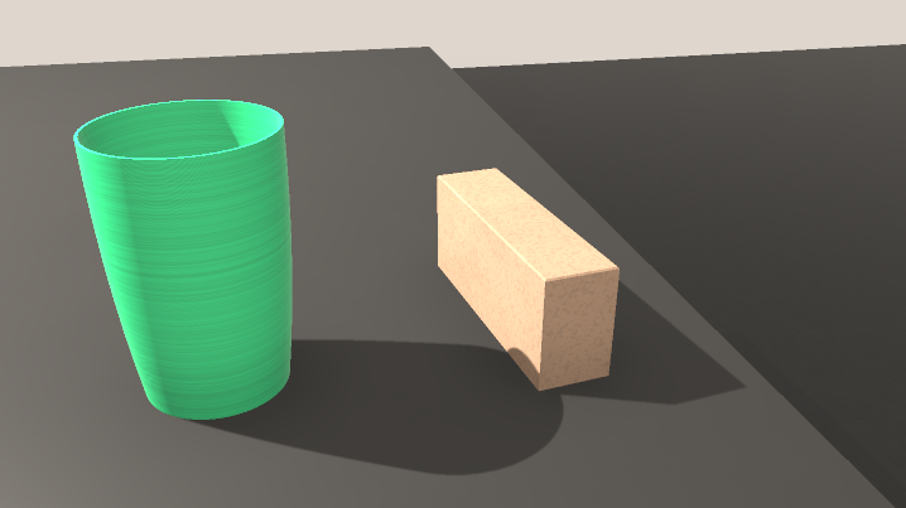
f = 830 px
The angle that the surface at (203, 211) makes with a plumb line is 1°.
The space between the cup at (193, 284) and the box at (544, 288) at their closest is 3.8 inches.
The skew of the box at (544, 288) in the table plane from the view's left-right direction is 69°.
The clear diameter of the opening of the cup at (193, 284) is 3.1 inches.
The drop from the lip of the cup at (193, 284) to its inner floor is 4.6 inches.
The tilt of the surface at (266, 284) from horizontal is 86°.
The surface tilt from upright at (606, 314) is 0°.
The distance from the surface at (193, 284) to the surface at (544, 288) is 5.6 inches.
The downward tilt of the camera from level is 26°.
